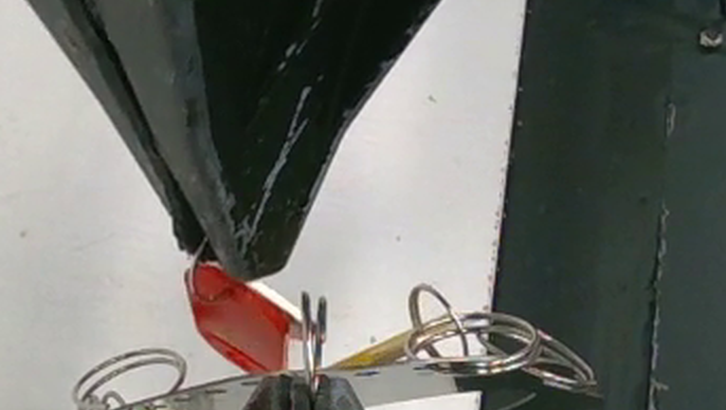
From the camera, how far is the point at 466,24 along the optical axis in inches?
14.84

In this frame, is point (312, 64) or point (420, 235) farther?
point (420, 235)

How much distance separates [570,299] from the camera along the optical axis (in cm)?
34.5

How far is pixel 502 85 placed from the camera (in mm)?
370

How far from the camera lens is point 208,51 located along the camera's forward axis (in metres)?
0.11

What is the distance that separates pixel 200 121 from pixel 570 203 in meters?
0.26

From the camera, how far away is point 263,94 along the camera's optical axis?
0.13 meters

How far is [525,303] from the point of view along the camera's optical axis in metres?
0.34

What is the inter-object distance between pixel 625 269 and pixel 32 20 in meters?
0.25

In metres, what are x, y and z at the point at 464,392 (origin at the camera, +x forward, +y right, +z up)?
(0.328, 0.036, -0.068)

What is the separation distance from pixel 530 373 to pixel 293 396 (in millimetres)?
219

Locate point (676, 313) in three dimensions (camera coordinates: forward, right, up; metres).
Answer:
(0.348, 0.117, -0.041)

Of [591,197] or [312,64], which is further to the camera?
[591,197]

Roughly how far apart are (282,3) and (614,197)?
0.862ft

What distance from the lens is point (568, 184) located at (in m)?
0.36

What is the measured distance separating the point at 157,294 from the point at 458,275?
0.362 feet

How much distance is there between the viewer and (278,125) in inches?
5.34

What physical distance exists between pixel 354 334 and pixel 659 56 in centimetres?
17.1

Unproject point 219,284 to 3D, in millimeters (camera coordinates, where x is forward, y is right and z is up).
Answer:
(171, -27, -15)

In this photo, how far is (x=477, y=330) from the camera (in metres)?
0.34
